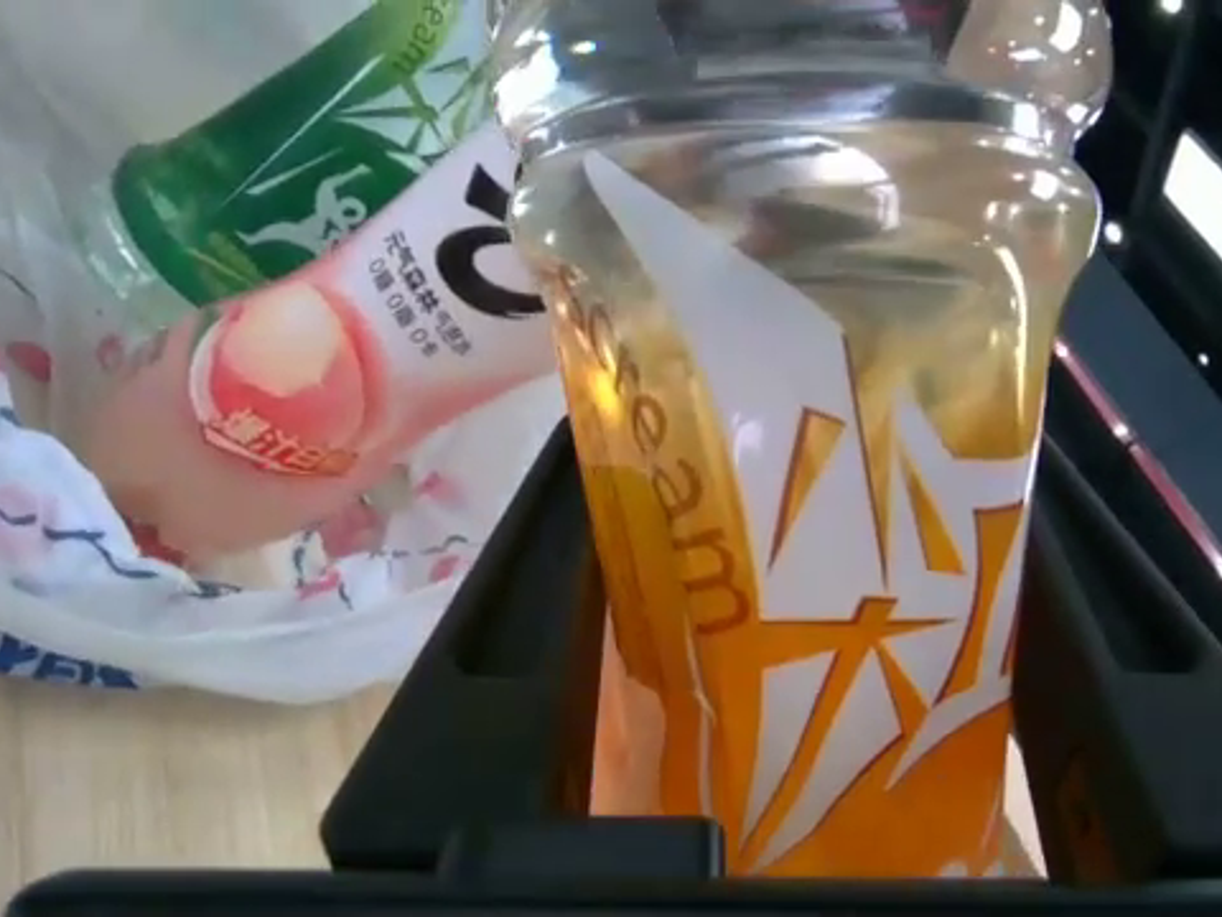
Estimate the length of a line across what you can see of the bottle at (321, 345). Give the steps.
Actual span ≈ 5.9 cm
Edges: (281, 280), (394, 462)
Span in the image = √((394 - 281)² + (462 - 280)²) = 214 px
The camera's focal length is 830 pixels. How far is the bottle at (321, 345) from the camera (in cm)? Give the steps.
Depth = focal length · actual span / span in the image = 830 · 5.9 / 214 = 22.9 cm
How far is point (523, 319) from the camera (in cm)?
21.9
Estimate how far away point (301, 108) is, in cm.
25.6
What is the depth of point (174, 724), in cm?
21.0
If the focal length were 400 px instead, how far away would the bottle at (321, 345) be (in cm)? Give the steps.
Depth = focal length · actual span / span in the image = 400 · 5.9 / 214 = 11.0 cm
